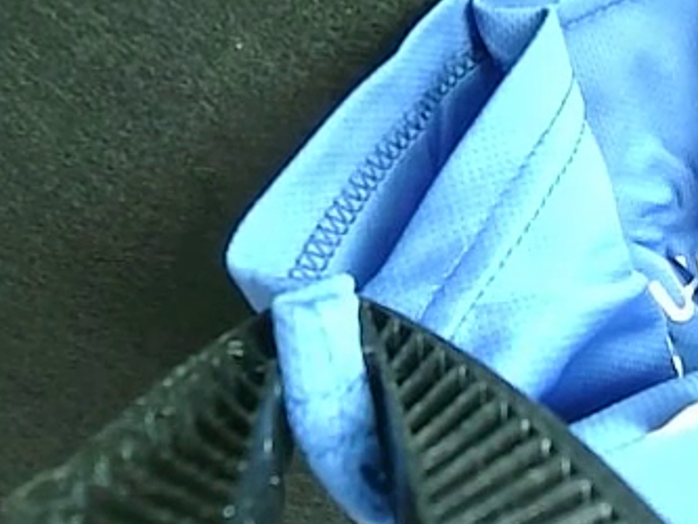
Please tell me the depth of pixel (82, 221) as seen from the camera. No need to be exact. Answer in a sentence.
Pixel (82, 221) sits about 213 mm away.
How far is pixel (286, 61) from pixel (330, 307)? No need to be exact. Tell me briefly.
Around 91 mm, point to point.
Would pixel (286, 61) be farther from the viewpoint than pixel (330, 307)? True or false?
true
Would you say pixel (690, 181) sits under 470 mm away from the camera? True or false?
true
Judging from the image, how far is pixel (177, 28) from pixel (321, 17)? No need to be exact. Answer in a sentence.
It comes to 29 mm.
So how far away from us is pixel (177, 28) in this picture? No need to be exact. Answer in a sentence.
Its depth is about 195 mm.
